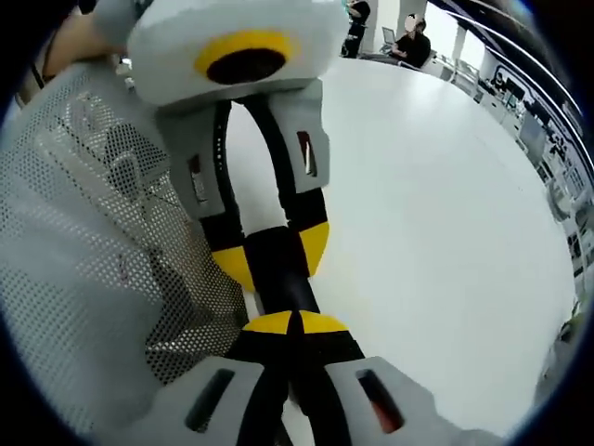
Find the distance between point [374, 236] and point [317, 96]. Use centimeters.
around 13.5 cm
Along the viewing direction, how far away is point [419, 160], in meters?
around 0.232 m
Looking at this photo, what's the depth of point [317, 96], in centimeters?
around 8.6 cm
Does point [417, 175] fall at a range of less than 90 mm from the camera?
no
